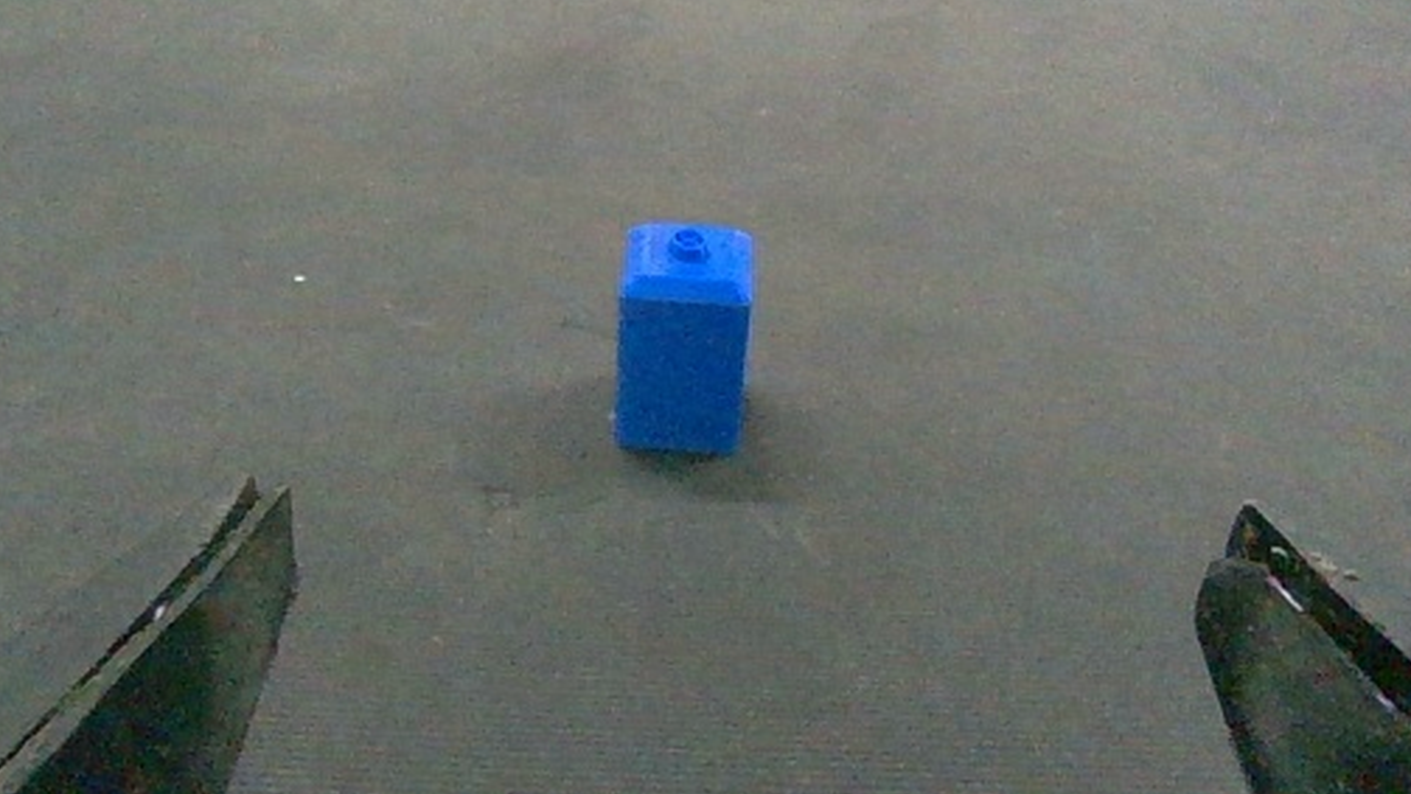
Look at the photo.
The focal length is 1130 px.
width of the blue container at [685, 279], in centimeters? 4 cm
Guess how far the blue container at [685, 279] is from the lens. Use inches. 15 in
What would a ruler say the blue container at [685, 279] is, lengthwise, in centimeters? 8 cm
